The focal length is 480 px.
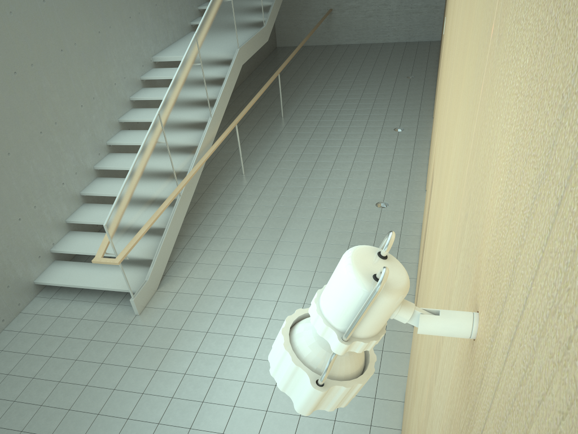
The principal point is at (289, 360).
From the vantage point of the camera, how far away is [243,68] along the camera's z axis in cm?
1198

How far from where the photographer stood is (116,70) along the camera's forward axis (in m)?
7.21

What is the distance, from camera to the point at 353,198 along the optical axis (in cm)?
727

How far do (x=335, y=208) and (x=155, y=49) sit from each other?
4351mm

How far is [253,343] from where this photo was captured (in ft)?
16.9

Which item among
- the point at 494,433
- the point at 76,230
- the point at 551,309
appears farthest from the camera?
the point at 76,230

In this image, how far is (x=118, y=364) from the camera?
16.8 ft

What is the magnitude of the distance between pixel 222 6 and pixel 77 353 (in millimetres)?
5502

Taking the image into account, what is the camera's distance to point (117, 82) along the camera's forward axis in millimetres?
7264

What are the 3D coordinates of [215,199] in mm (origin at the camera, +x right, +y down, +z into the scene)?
(-1162, -2556, 7624)

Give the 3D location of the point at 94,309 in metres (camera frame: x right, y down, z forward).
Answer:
(-2.37, -0.62, 5.84)

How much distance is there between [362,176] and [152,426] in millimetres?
5457

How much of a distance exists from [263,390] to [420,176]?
490 centimetres

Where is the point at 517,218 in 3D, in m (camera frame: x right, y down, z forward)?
(0.16, -0.10, 0.34)

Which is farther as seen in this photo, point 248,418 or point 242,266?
point 242,266

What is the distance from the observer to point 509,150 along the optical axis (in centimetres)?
40

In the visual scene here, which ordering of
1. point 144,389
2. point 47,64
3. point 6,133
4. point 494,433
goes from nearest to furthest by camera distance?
point 494,433 < point 144,389 < point 6,133 < point 47,64

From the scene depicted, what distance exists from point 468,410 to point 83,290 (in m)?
6.42

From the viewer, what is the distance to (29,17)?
18.3 feet

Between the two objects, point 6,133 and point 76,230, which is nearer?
point 6,133

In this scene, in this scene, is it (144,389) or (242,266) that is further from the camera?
(242,266)

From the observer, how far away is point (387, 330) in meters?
5.13

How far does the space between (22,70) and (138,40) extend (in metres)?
2.79
